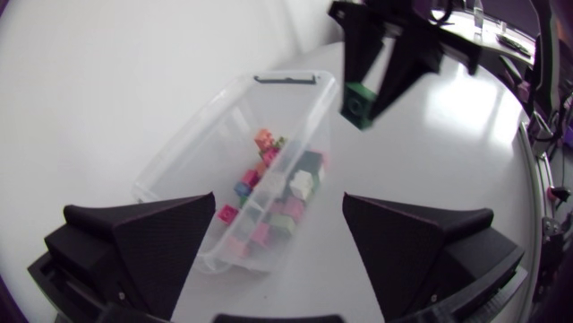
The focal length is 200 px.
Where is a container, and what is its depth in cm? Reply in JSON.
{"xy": [275, 101], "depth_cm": 36.1}
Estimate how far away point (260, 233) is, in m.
0.201
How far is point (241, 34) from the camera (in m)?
0.625
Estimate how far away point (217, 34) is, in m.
0.554
